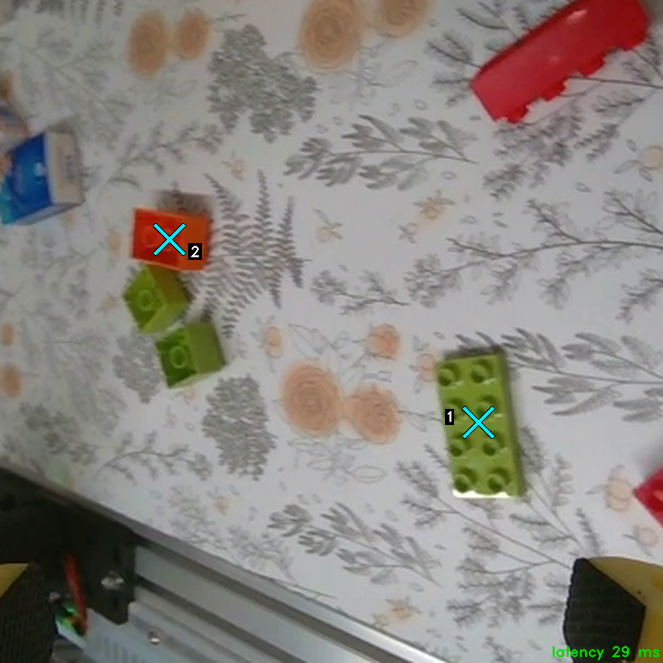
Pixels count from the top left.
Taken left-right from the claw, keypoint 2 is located 3.1 inches left.
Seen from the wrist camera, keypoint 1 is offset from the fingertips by 3.1 inches right.
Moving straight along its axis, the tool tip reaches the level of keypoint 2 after 13.0 inches.
